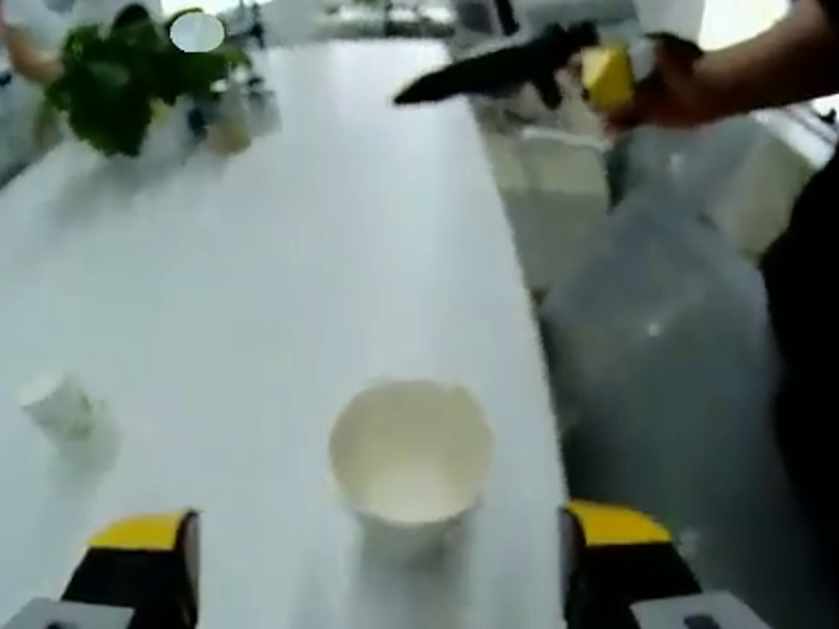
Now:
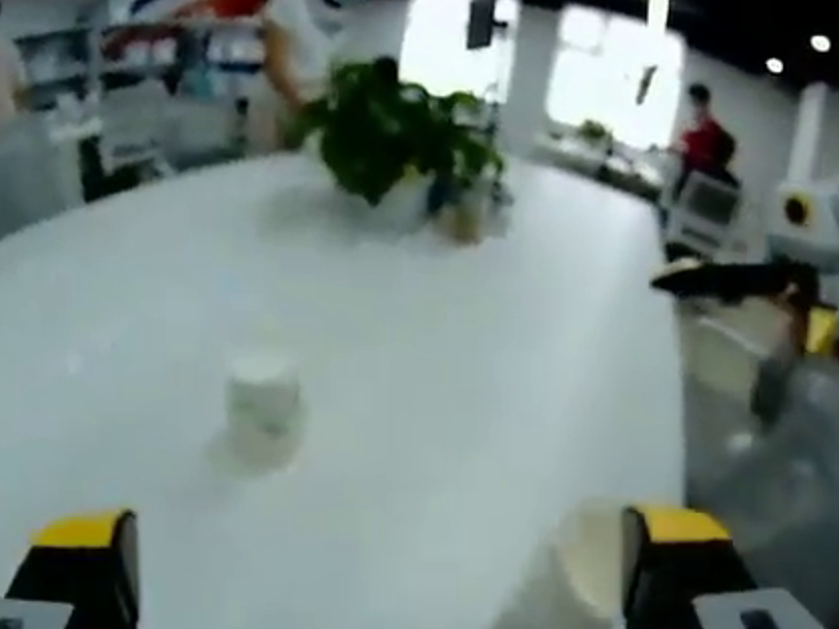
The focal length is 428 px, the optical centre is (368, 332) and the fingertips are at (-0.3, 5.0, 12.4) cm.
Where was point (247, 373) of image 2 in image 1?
[32, 393]
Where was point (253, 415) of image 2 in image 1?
[56, 428]
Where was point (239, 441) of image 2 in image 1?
[68, 454]
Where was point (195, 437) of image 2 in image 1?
[40, 469]
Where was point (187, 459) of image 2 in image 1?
[41, 493]
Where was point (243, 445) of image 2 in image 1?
[73, 456]
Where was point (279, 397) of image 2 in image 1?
[65, 402]
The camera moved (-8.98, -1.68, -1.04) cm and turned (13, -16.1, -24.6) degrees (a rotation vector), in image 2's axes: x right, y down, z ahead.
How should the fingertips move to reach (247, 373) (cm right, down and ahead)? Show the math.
Same point in image 1: (32, 393)
Lens distortion: too large to triangulate
Depth ~ 29.1 cm
Right of the camera ~ -8.5 cm
Down from the camera ~ 2.9 cm
From the fingertips = (right, down, depth) - fingertips = (-8.5, 2.9, 29.1) - (-0.3, 5.0, 12.4) = (-8.2, -2.1, 16.7) cm
If I closed now, would that point be between the fingertips? no
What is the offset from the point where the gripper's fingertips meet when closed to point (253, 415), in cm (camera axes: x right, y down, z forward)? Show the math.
Same point in image 1: (56, 428)
Lens distortion: too large to triangulate
Depth ~ 29.5 cm
Right of the camera ~ -8.3 cm
Down from the camera ~ 6.0 cm
From the fingertips = (right, down, depth) - fingertips = (-8.3, 6.0, 29.5) - (-0.3, 5.0, 12.4) = (-8.0, 1.0, 17.1) cm
If I closed now, would that point be between the fingertips? no
